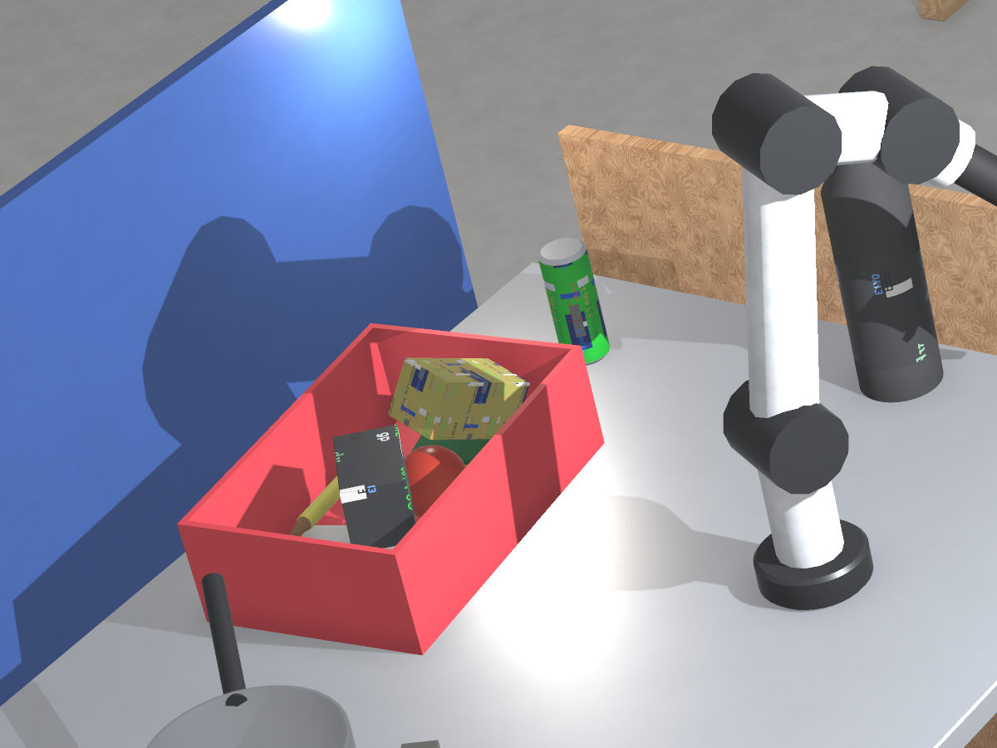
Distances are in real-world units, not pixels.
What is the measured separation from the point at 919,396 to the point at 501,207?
2.627m

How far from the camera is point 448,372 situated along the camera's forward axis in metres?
4.171

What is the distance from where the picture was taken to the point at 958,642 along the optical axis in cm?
383.0

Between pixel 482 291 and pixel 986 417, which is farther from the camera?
pixel 482 291

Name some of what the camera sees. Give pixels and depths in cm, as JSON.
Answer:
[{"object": "box", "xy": [456, 397], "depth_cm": 415.6}]

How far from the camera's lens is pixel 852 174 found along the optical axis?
409.4cm

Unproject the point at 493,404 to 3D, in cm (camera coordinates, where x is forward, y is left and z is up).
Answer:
(420.1, 0.5, -3.1)

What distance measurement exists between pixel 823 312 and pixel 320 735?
976 mm

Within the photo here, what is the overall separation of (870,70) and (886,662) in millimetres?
558

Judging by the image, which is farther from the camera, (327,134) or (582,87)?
(582,87)

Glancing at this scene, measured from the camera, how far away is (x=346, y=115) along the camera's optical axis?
4.514 m

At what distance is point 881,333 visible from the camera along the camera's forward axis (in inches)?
164.15

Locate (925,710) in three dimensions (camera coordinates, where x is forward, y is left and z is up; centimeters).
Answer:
(375.0, -39.1, -30.8)

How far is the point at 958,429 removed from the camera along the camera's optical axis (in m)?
4.142

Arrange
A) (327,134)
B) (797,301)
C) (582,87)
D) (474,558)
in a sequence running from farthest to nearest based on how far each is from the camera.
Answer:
(582,87) → (327,134) → (474,558) → (797,301)

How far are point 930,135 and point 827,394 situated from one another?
19.70 inches

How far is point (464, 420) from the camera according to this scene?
13.711 feet

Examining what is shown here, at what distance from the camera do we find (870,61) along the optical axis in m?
6.942
